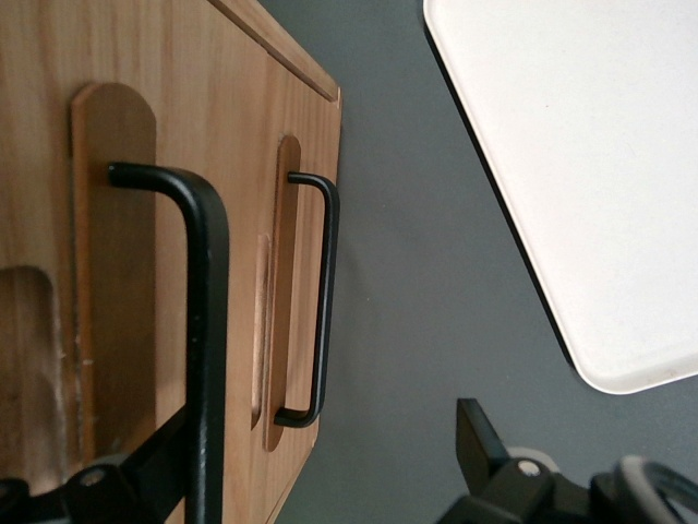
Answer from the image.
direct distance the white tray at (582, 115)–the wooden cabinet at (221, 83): 289 mm
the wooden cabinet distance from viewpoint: 183 mm
